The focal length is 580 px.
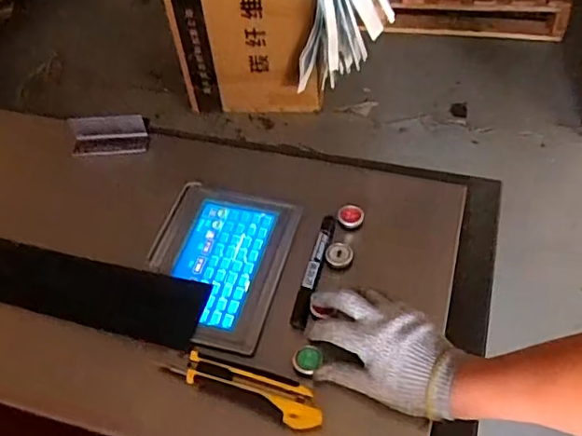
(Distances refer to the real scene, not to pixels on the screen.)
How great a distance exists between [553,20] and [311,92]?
90.3cm

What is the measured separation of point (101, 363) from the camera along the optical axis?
1.824ft

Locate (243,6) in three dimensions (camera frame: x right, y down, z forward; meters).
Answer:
(-0.122, -0.546, 1.503)

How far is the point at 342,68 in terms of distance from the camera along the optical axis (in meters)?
1.649

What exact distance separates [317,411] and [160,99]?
1.516m

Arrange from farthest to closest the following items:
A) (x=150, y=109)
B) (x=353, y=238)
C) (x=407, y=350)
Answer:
(x=150, y=109) → (x=353, y=238) → (x=407, y=350)

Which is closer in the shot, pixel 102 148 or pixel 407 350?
pixel 407 350

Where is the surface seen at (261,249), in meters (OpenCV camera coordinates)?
(-0.032, 0.034, 0.633)

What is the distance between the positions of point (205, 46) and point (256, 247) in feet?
3.572

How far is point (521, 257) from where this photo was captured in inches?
55.72

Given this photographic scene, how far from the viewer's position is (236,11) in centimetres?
151.7

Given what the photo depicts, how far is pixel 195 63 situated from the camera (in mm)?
1613

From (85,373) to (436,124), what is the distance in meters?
1.394

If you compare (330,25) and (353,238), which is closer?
(353,238)

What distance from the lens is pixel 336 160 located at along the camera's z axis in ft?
2.296

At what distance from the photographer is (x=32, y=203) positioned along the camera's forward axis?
32.86 inches

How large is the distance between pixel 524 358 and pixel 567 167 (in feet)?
4.318

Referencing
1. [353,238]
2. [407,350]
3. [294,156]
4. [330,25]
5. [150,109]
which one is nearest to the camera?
[407,350]

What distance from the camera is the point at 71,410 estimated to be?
533mm

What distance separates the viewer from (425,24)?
194.6 centimetres

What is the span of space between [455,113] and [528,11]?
483mm

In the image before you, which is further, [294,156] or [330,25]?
[330,25]

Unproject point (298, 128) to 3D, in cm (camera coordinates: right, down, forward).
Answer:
(2.4, -27.2, 175.3)
